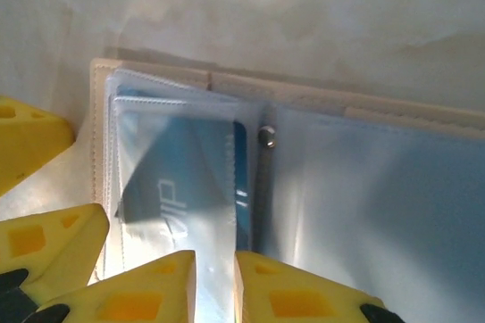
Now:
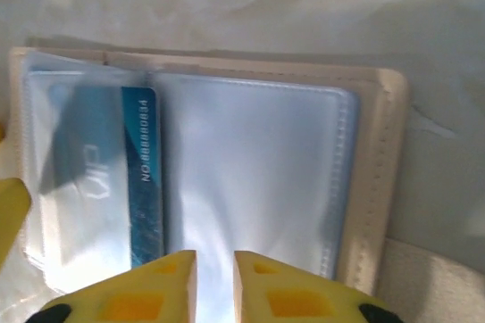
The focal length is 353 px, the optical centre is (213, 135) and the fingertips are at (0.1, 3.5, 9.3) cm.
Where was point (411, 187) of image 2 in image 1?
out of view
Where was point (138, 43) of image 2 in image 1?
[255, 65]
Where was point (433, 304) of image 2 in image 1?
out of view
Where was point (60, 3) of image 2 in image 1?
[152, 3]
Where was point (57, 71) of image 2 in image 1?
[151, 98]
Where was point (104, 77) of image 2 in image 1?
[207, 108]
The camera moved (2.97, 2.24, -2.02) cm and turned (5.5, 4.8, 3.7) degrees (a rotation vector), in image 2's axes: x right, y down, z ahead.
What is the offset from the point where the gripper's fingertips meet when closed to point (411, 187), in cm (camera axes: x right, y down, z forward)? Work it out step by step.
In image 1: out of view, so can't triangulate
Estimated depth ≈ 8.4 cm
Right of the camera = (x - centre x) · depth / focal length = (411 - 213) · 8.4 / 353 = 4.7 cm
Down from the camera = (y - centre y) · depth / focal length = (187 - 135) · 8.4 / 353 = 1.2 cm
Offset = (right, down, depth) - fingertips = (4.7, 1.2, 8.4) - (0.1, 3.5, 9.3) = (4.6, -2.3, -0.9) cm
If I closed now, would that point be between the fingertips? no
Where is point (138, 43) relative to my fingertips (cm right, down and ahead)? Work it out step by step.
In image 1: (255, 65)
Lens distortion: small
With the camera's turn undone = (255, 65) rotated by (-5.5, -4.8, -3.7) degrees = (221, 98)
Disparity in x = 221 - 138 = 83 px
Pixels from centre = 221 - 213 = 8 px
Depth = (focal length · move right - pixels from centre · move ahead) / disparity = (353 · 2.97 - 8 · (-2.02)) / 83 = (1048.41 - (-16.16)) / 83 = 1064.57 / 83 = 12.8 cm
Right of the camera = (x - centre x) · depth / focal length = (138 - 213) · 12.8 / 353 = -2.7 cm
Down from the camera = (y - centre y) · depth / focal length = (43 - 135) · 12.8 / 353 = -3.3 cm
Offset = (right, down, depth) - fingertips = (-2.7, -3.3, 12.8) - (0.1, 3.5, 9.3) = (-2.8, -6.8, 3.5) cm
If I closed now, would that point be between the fingertips? no
